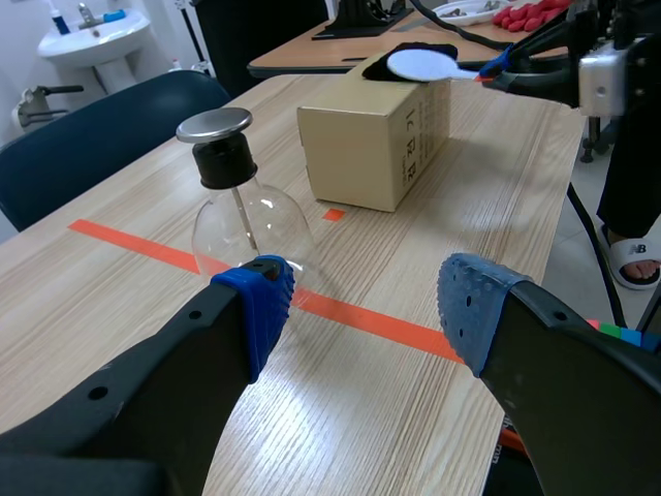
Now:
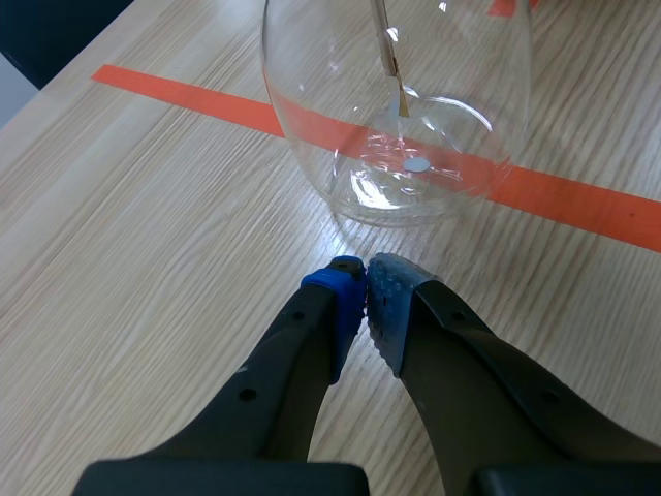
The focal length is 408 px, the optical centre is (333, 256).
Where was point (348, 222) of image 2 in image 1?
hidden
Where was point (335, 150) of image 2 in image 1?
hidden
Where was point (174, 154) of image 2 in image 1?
[127, 281]
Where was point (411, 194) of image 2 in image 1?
hidden
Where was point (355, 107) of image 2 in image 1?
[240, 262]
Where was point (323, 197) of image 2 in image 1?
hidden
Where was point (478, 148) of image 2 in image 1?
[301, 285]
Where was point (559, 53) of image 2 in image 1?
[346, 242]
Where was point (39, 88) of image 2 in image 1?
[19, 230]
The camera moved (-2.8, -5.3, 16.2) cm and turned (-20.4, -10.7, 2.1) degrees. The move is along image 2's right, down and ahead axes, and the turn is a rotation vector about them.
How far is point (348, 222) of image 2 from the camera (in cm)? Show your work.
In image 1: hidden, so can't triangulate
Depth ~ 18.6 cm
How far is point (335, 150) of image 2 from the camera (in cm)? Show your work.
In image 1: hidden, so can't triangulate
Depth ~ 20.9 cm
